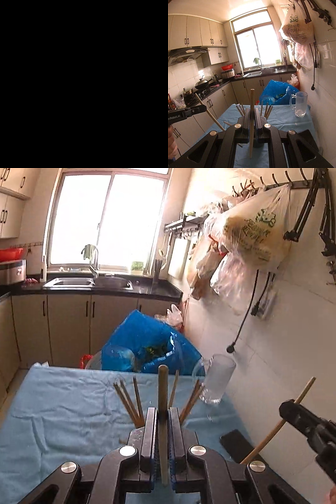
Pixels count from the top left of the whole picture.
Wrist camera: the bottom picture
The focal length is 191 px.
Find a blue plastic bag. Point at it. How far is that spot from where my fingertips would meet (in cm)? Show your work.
Where the fingertips would meet: at (162, 413), depth ≈ 13.1 cm
Blue plastic bag: at (146, 342), depth ≈ 91.8 cm
Forward = object depth - fingertip depth = 91.8 - 13.1 = 78.7 cm
Right of the fingertips ≈ -8.0 cm
Down from the fingertips ≈ -13.6 cm
Distance = sqrt(forward^2 + right^2 + down^2) = sqrt(78.7^2 + (-8.0)^2 + (-13.6)^2) = 80.3 cm
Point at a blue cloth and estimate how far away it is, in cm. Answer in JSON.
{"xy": [56, 423], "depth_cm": 41.8}
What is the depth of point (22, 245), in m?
1.265
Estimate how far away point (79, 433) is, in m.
0.416
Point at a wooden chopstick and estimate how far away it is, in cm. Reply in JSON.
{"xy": [162, 392], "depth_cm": 12.2}
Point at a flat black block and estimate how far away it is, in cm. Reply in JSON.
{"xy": [236, 445], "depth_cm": 47.1}
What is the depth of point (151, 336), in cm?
90.6
